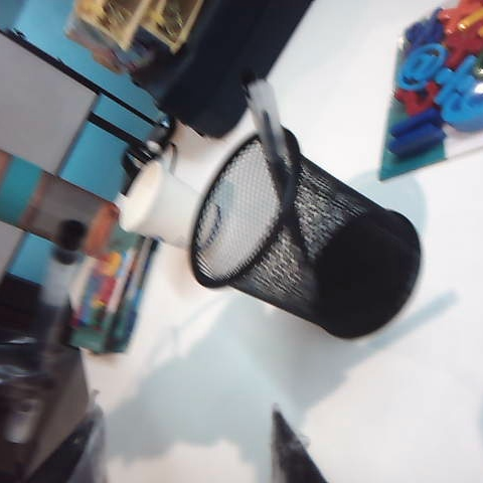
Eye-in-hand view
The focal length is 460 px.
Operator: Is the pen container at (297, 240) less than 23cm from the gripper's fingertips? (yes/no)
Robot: Yes
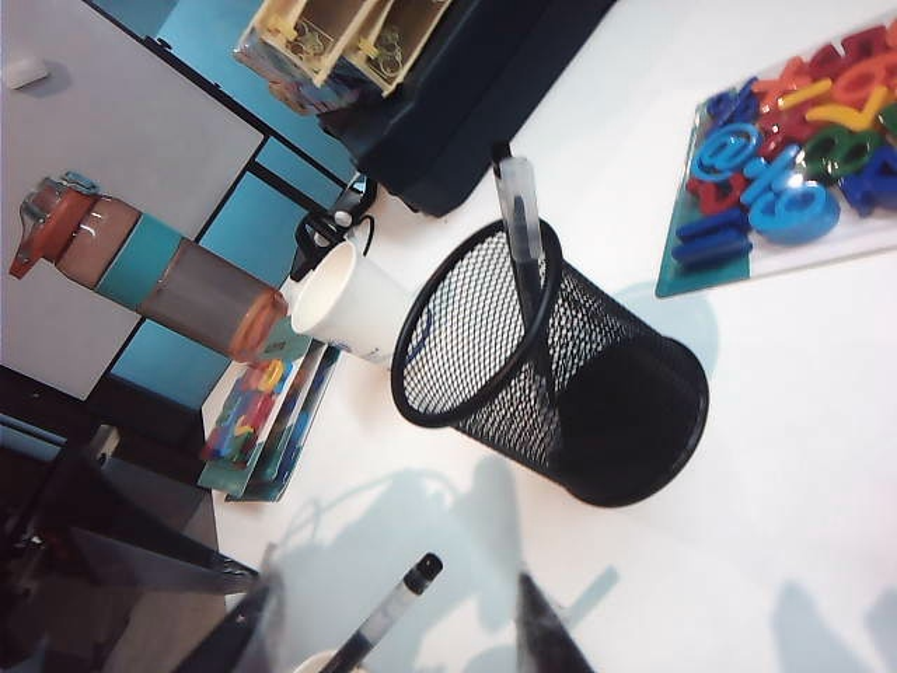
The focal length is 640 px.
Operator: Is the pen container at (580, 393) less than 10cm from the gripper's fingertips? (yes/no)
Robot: No
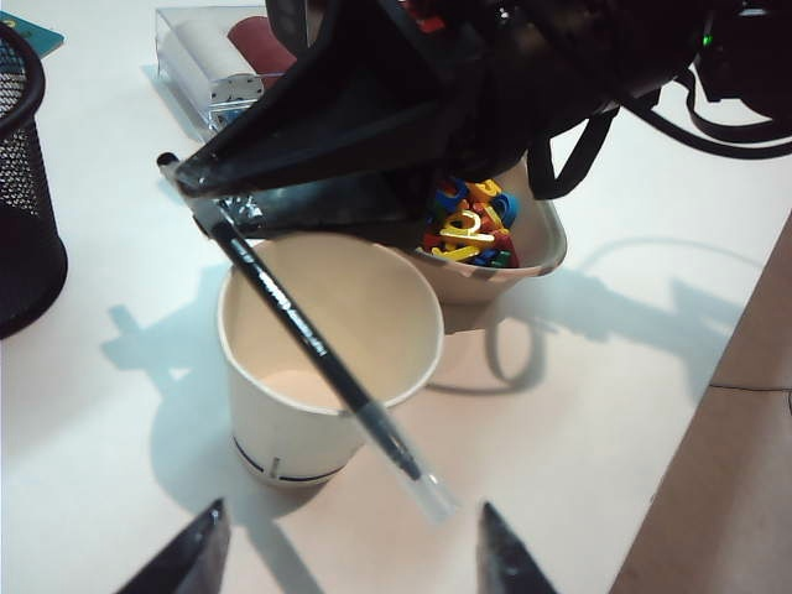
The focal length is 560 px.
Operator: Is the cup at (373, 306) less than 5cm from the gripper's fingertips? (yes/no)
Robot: No
